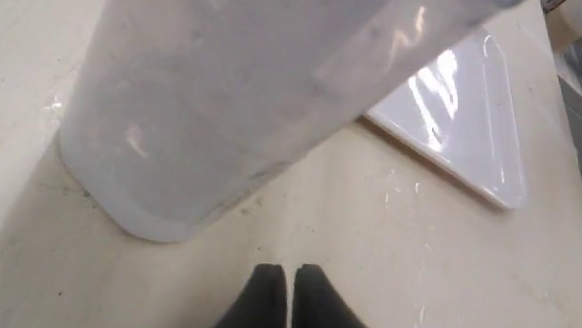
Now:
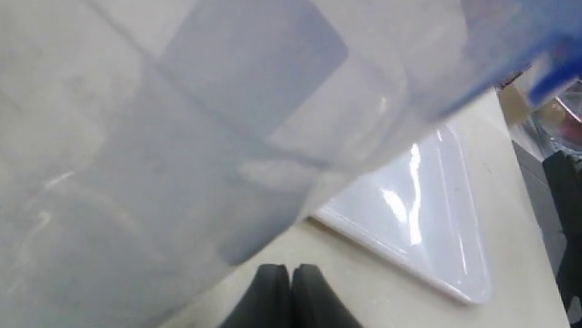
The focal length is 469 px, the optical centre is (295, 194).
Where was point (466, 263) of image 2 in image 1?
[503, 173]
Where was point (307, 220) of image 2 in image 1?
[358, 120]
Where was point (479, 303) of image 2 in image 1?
[514, 208]
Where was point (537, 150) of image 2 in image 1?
[577, 82]
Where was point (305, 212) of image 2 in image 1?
[353, 110]
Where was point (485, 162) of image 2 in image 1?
[527, 80]
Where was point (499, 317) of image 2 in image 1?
[530, 226]
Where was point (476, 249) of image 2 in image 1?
[514, 161]
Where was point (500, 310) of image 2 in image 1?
[532, 219]
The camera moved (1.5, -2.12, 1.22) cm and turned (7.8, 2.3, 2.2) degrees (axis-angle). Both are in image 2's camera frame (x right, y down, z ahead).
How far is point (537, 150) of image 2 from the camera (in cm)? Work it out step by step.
Match in image 1: (577, 82)
Lens distortion: small
Corrected for the turn = (577, 82) rotated by (-7.8, -2.3, -2.2) degrees = (543, 140)
Disparity in y = 140 - 150 = -10 px
Pixels from centre = 140 - 194 = -54 px
Depth = (focal length * move down - pixels from centre * move ahead) / disparity = (469 * (-2.12) - (-54) * 1.22) / (-10) = (-994.28 - (-65.88)) / (-10) = -928.4 / (-10) = 92.8 cm
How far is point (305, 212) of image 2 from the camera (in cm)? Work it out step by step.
Match in image 1: (353, 110)
Lens distortion: small
Corrected for the turn = (353, 110) rotated by (-7.8, -2.3, -2.2) degrees = (331, 173)
Disparity in y = 173 - 212 = -39 px
Pixels from centre = 173 - 194 = -21 px
Depth = (focal length * move down - pixels from centre * move ahead) / disparity = (469 * (-2.12) - (-21) * 1.22) / (-39) = (-994.28 - (-25.62)) / (-39) = -968.66 / (-39) = 24.8 cm
